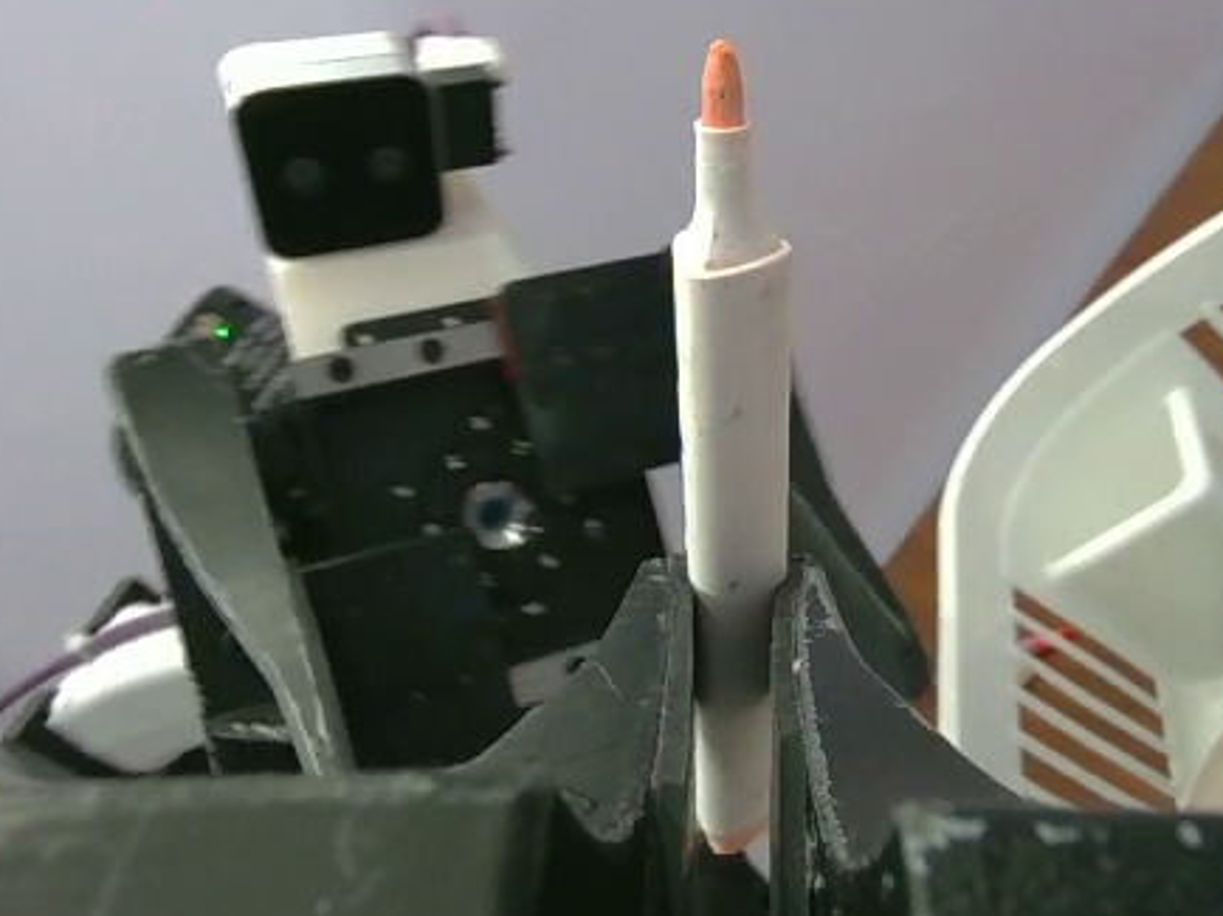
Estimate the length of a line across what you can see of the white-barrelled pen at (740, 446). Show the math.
Real size ≈ 1.2 cm
Edges: (683, 446), (787, 446)
Size in the image = 787 − 683 = 104 px
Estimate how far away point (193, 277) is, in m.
0.715
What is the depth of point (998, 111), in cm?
84.4
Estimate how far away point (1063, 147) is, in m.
0.866
